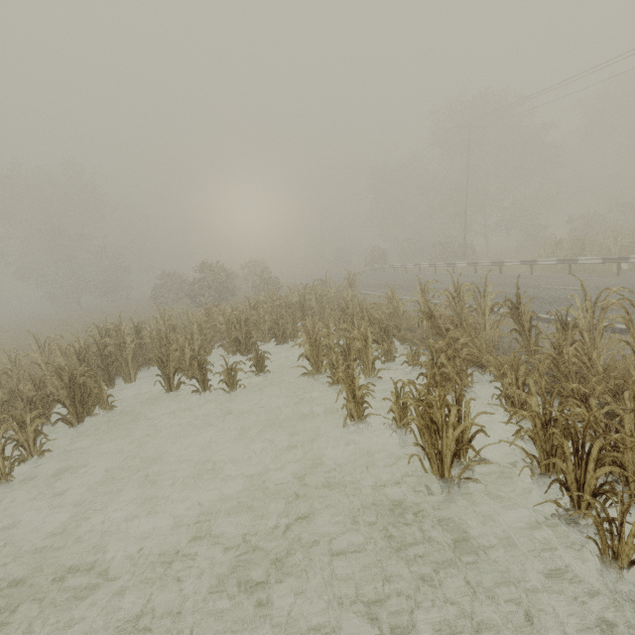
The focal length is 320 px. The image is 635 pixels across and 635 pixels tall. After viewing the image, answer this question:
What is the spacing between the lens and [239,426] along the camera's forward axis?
7520mm

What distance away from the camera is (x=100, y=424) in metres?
8.07

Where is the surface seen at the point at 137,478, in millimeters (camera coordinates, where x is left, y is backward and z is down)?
(3405, -6004, 3049)

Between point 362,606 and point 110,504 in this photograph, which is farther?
point 110,504

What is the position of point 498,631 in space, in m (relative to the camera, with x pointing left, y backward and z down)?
(-1.70, -2.98, 2.95)

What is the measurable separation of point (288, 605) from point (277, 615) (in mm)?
140

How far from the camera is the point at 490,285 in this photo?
7.98 m

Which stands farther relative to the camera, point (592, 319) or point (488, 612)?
point (592, 319)

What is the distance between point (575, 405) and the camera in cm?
417

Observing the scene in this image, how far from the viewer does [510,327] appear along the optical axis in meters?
9.25

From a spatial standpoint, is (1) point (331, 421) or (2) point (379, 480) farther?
(1) point (331, 421)

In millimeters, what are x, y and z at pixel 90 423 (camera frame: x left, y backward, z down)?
(5768, -8078, 2689)

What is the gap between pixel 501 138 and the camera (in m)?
32.8

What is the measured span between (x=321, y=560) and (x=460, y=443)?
2.38 m

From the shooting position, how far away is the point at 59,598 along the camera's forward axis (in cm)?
394

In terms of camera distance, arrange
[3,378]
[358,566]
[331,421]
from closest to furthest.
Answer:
[358,566] → [331,421] → [3,378]

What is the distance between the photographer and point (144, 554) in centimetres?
439

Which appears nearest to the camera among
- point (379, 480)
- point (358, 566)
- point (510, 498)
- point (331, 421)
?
point (358, 566)
